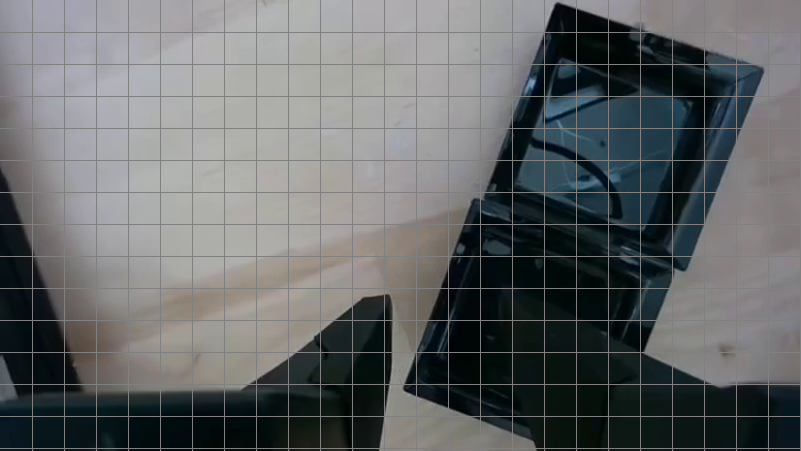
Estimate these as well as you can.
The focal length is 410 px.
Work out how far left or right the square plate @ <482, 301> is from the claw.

right 16 mm

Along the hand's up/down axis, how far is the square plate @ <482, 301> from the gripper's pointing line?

down 12 mm

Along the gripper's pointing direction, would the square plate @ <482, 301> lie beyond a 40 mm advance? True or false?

false

